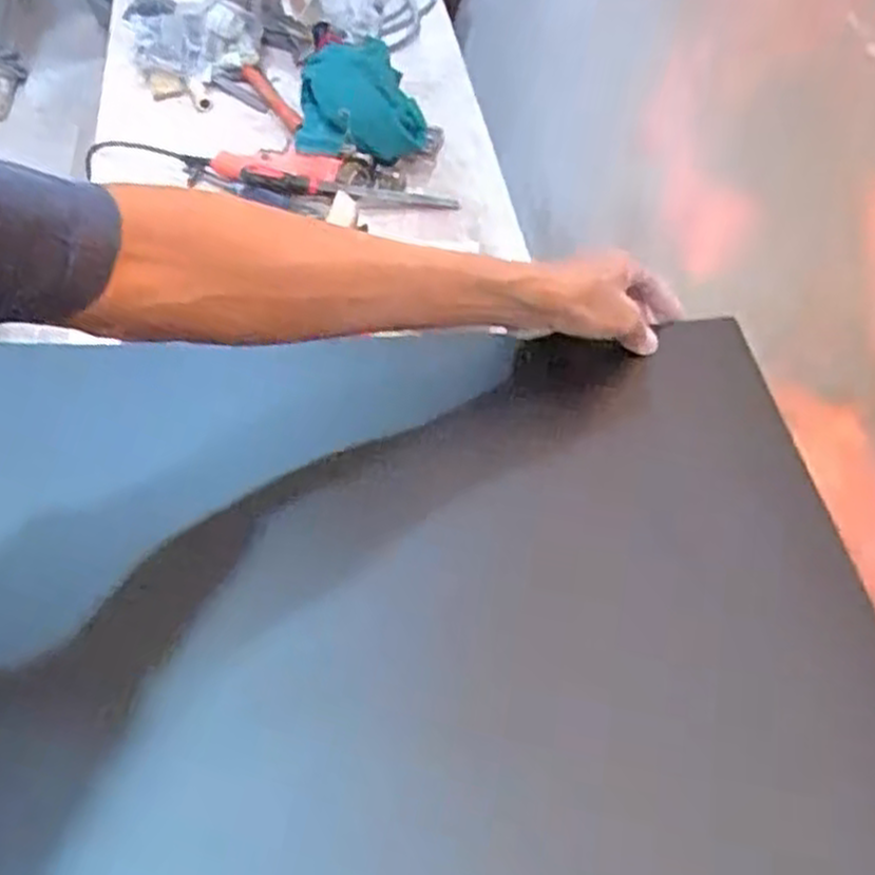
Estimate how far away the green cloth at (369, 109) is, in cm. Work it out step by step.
Edges: (294, 136), (427, 136)
Real span ≈ 20.9 cm
Span in pixels = 427 - 294 = 133 px
Focal length ≈ 840 px
Distance = focal length · real span / span in pixels = 840 · 20.9 / 133 = 132.0 cm
